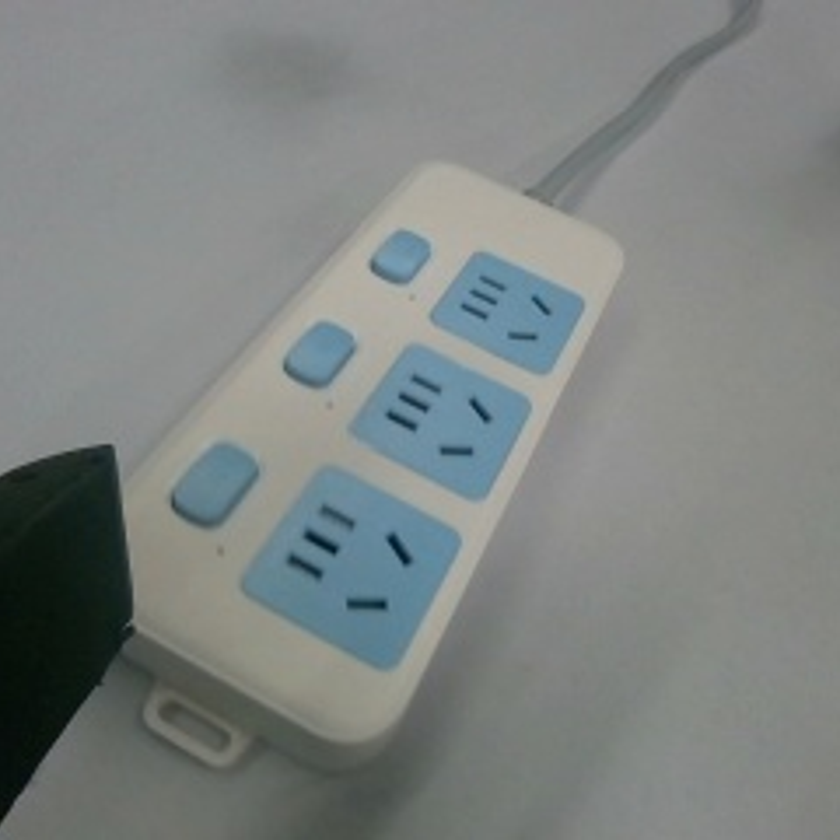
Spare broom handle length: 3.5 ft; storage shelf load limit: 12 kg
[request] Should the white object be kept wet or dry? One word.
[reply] Dry
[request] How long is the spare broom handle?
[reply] 3.5 ft
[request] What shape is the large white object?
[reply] It is a long rectangle with rounded corners.
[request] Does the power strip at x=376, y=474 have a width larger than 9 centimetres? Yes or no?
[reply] no
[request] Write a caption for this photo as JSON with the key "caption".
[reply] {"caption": "A power strip with three sockets and three switches on a pale surface"}
